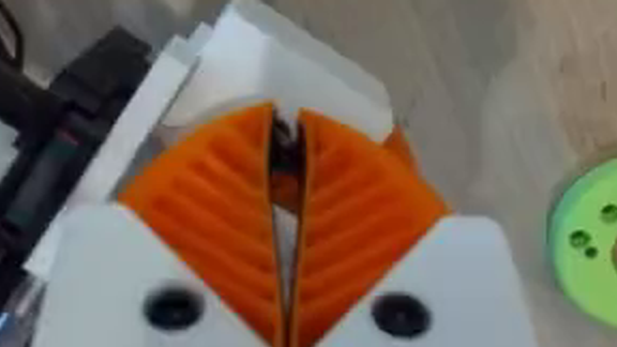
(1) Camera-wise, the spot at pixel (101, 270) or the spot at pixel (41, 262), which is closer?
Solution: spot at pixel (101, 270)
(2) Which one is closer to the lens, the spot at pixel (1, 7) or the spot at pixel (191, 307), in this image?
Solution: spot at pixel (191, 307)
(3) Is the spot at pixel (234, 333) further back in the scene than the spot at pixel (202, 217)?
Solution: No
(4) From the spot at pixel (234, 333), how far is the spot at pixel (594, 131) in centimetres? Digits only.
Solution: 31.4
(5) Estimate how far the spot at pixel (191, 307) lies from the spot at pixel (41, 262) in the physical scene. Use centimetres. Digits only.
Solution: 9.0
